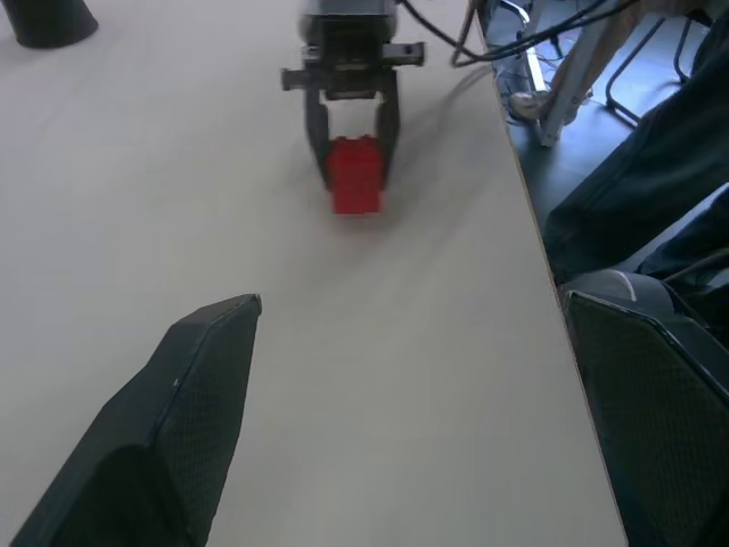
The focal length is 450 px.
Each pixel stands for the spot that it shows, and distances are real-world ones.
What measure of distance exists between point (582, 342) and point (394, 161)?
26.7cm

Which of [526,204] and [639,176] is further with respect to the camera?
[639,176]

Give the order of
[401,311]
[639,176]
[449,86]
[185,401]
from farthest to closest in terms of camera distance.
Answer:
[639,176] → [449,86] → [401,311] → [185,401]

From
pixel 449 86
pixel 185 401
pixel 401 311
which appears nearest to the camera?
pixel 185 401

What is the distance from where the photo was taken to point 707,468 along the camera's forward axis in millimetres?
62

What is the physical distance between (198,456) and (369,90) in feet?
0.871

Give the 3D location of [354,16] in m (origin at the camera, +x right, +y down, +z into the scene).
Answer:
(-0.006, -0.147, 0.252)

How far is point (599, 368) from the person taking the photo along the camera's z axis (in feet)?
0.291

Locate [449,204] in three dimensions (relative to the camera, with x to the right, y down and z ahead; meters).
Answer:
(0.059, -0.049, 0.313)

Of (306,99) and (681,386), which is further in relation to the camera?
(306,99)

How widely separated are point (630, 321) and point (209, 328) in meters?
0.074

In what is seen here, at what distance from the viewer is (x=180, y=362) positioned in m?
0.067

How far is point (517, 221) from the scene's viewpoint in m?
0.303

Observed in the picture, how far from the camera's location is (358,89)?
0.937ft

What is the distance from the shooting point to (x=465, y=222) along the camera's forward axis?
0.303 metres

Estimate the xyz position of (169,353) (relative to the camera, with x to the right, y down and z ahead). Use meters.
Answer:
(-0.030, 0.012, 0.069)

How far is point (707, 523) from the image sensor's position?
61mm

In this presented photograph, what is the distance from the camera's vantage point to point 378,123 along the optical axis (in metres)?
0.293

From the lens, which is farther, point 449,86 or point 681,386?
point 449,86

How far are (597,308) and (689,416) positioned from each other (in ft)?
0.101

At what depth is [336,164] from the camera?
0.278 meters

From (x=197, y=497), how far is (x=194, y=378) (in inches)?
0.70

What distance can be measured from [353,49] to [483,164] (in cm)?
13.0
